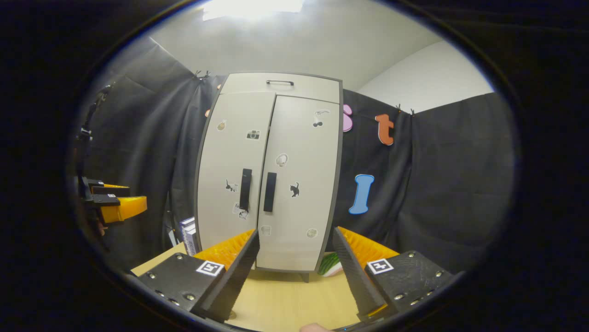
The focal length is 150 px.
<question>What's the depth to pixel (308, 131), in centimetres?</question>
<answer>Roughly 50.5 cm from the viewpoint.</answer>
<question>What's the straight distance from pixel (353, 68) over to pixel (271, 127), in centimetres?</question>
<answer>Straight line: 220.4 cm.</answer>
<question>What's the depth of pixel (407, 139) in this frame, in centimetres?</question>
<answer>It's 94.3 cm away.</answer>
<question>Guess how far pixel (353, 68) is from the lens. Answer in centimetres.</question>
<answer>Roughly 164.4 cm.</answer>
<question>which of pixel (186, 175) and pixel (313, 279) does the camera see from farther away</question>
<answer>Pixel (186, 175) is further.</answer>
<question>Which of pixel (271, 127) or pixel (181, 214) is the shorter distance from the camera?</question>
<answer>Looks like pixel (271, 127).</answer>
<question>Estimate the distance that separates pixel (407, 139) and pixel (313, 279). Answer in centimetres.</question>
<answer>Roughly 129.5 cm.</answer>
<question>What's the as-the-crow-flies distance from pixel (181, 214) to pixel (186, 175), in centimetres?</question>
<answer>My estimate is 30.8 cm.</answer>
